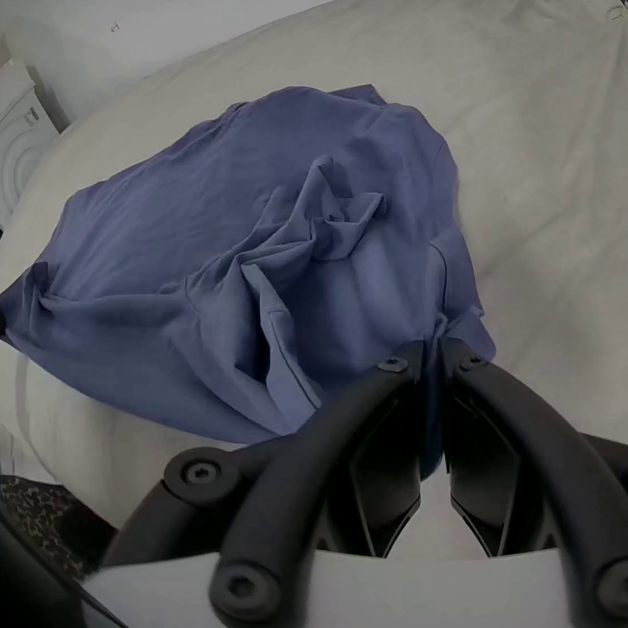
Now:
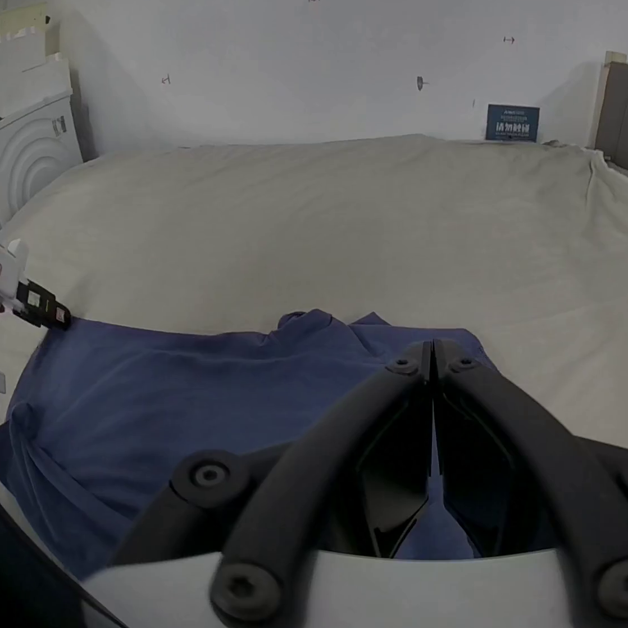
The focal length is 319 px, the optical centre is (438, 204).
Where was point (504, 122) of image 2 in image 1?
out of view
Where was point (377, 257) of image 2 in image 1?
[301, 73]
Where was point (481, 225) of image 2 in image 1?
[400, 32]
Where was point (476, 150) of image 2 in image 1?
out of view
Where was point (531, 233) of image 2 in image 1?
[449, 28]
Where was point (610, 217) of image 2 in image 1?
[538, 11]
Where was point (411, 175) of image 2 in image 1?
[343, 18]
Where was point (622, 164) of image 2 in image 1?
out of view
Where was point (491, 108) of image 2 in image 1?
out of view
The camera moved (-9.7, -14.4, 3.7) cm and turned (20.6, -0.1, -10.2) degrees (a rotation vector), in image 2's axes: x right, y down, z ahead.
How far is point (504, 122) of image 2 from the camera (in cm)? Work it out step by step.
Match in image 1: out of view, so can't triangulate
Depth by eye ≈ 102.1 cm
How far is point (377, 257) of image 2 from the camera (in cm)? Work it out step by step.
Match in image 1: (301, 73)
Lens distortion: too large to triangulate
Depth by eye ≈ 44.5 cm
